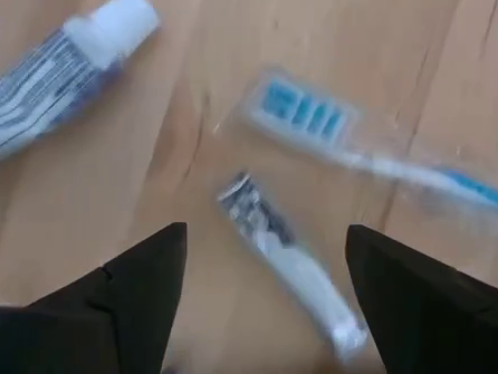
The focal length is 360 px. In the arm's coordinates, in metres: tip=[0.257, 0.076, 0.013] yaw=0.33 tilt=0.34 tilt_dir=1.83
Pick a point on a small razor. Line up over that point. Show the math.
Small razor: at (283, 255)
Going straight down, the gripper lands at: (269, 229)
Error right in the image: about 0.005 m
Error up in the image: about -0.009 m
Image right, in the arm's axes = (cos(yaw), sin(yaw)) = (cos(0.33), sin(0.33)) = (0.946, 0.324)
Image up, in the arm's axes = (-sin(yaw), cos(yaw)) = (-0.324, 0.946)
Move = error right * image right + error up * image up = 0.005 * (0.946, 0.324) + (-0.009) * (-0.324, 0.946) = (0.008, -0.007) m
Target = tip + move = (0.257, 0.076) + (0.008, -0.007) = (0.265, 0.069) m
Length of the move = sqrt(0.008^2 + (-0.007)^2) = 0.011 m
Lined up before moving (within 0.02 m)? 0.011 < 0.02, so yes
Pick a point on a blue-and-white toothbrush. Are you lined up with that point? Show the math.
Blue-and-white toothbrush: at (410, 168)
Going straight down, the gripper lands at: (269, 229)
Error right in the image: about 0.055 m
Error up in the image: about 0.021 m
Image right, in the arm's axes = (cos(yaw), sin(yaw)) = (cos(0.33), sin(0.33)) = (0.946, 0.324)
Image up, in the arm's axes = (-sin(yaw), cos(yaw)) = (-0.324, 0.946)
Move = error right * image right + error up * image up = 0.055 * (0.946, 0.324) + 0.021 * (-0.324, 0.946) = (0.045, 0.038) m
Target = tip + move = (0.257, 0.076) + (0.045, 0.038) = (0.302, 0.114) m
Length of the move = sqrt(0.045^2 + 0.038^2) = 0.059 m
Lined up (within 0.02 m)? 0.059 >= 0.02, so no
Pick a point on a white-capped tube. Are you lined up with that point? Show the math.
White-capped tube: at (41, 78)
Going straight down, the gripper lands at: (269, 229)
Error right in the image: about -0.072 m
Error up in the image: about 0.048 m
Image right, in the arm's axes = (cos(yaw), sin(yaw)) = (cos(0.33), sin(0.33)) = (0.946, 0.324)
Image up, in the arm's axes = (-sin(yaw), cos(yaw)) = (-0.324, 0.946)
Move = error right * image right + error up * image up = -0.072 * (0.946, 0.324) + 0.048 * (-0.324, 0.946) = (-0.084, 0.022) m
Target = tip + move = (0.257, 0.076) + (-0.084, 0.022) = (0.173, 0.098) m
Length of the move = sqrt((-0.084)^2 + 0.022^2) = 0.087 m
Lined up (within 0.02 m)? 0.087 >= 0.02, so no
